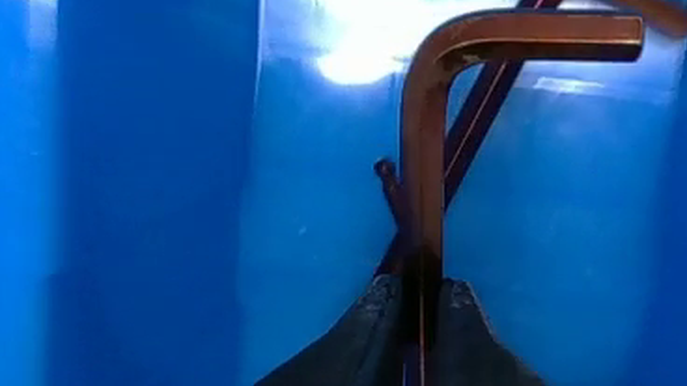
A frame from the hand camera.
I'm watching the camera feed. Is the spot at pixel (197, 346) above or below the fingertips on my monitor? Below
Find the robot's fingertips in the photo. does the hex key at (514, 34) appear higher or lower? Higher
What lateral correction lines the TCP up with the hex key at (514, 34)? Right: 0.6in
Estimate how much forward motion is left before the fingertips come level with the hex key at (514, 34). Roughly 0.4in
